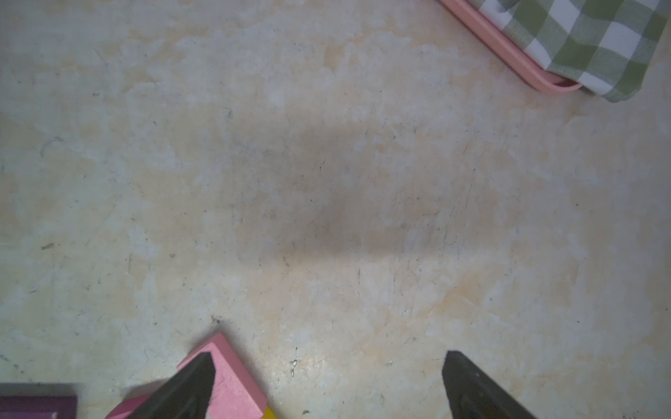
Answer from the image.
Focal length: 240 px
Prompt: what's the in-plane offset to the pink tray seen at (546, 82) from the tool tip's line
Report lengths in cm.
Response: 16.6 right and 9.5 up

Prompt: Sideways, where's the pink block seen at (238, 400) compared to the fingertips? Report lengths in cm.
Response: 6.2 left

Prompt: how far to strafe and how far to raise or lower to aim at the green checked cloth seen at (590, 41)
Report lengths in cm.
Response: 20.1 right and 12.2 up

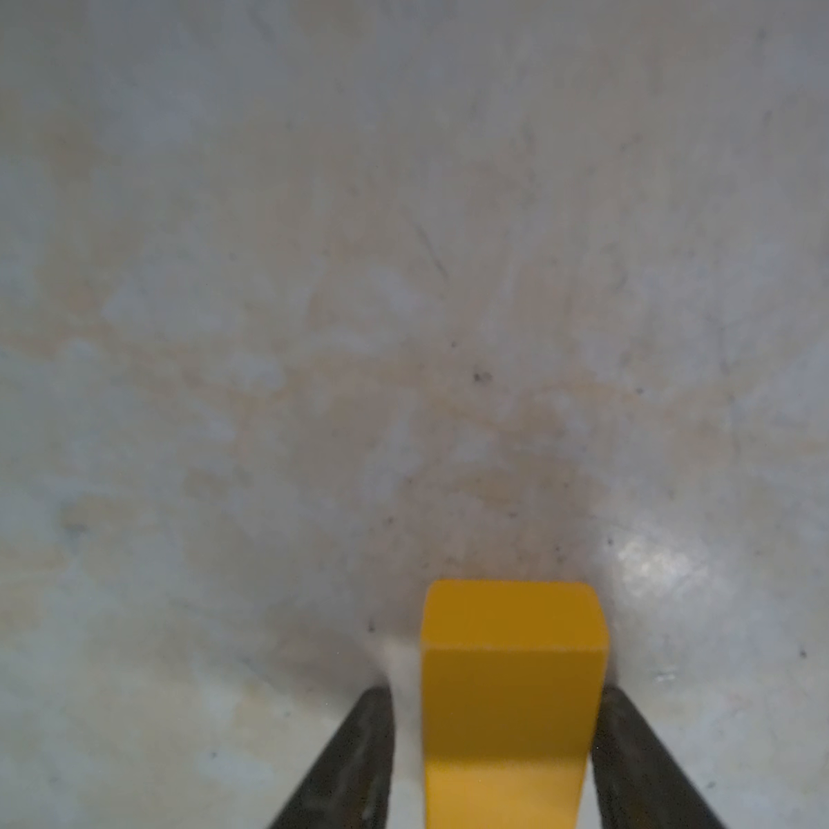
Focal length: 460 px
Prompt: what's the in-plane offset to the orange-yellow block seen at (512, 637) from the tool tip's line
Report lengths in cm.
Response: 0.5 right and 3.2 up

